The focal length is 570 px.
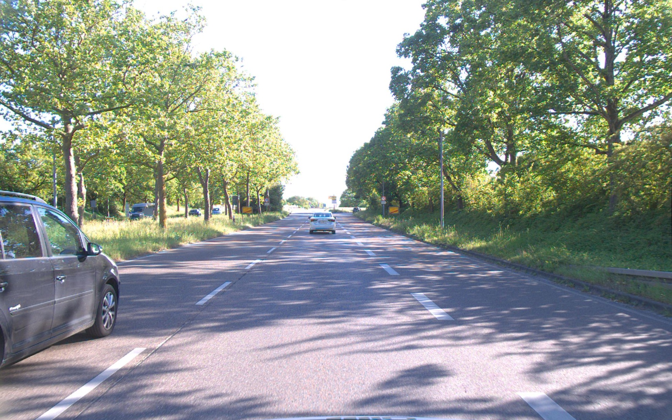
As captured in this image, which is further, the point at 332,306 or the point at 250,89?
the point at 250,89

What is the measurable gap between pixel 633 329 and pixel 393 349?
146 inches

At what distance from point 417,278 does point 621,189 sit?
697cm

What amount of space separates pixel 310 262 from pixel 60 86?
12204mm

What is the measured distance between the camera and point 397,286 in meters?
12.4

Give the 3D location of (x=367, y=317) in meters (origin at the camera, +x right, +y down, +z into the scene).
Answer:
(0.40, 1.63, 8.75)

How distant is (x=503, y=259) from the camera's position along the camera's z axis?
18.3m

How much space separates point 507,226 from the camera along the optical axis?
92.8 feet

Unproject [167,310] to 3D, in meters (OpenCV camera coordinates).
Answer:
(-2.80, 1.59, 9.08)

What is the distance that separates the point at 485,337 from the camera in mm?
7315

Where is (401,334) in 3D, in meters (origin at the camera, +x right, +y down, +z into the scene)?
(0.79, 1.61, 7.48)

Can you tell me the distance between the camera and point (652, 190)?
54.8ft

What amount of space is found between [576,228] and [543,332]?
48.3 feet

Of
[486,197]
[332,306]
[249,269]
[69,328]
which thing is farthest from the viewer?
[486,197]

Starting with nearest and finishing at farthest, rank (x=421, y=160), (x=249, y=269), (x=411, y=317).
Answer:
1. (x=411, y=317)
2. (x=249, y=269)
3. (x=421, y=160)

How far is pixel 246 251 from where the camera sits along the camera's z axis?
900 inches

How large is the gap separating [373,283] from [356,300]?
2474 mm

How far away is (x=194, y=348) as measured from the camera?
658 cm

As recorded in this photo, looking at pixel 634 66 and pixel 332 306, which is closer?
pixel 332 306

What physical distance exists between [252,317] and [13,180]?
6327cm

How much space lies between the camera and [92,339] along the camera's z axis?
6.44m

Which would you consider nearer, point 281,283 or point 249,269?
point 281,283

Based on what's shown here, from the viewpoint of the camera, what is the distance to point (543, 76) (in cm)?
2122
